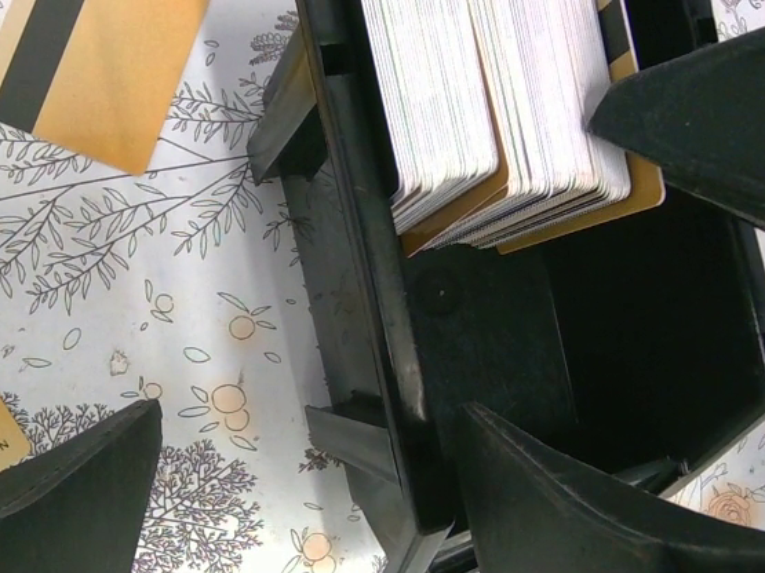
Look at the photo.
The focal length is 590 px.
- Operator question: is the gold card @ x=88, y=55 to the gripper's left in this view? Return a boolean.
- true
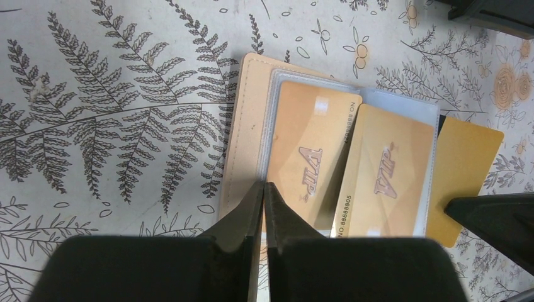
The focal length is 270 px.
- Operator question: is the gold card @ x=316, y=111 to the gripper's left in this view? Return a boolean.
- false
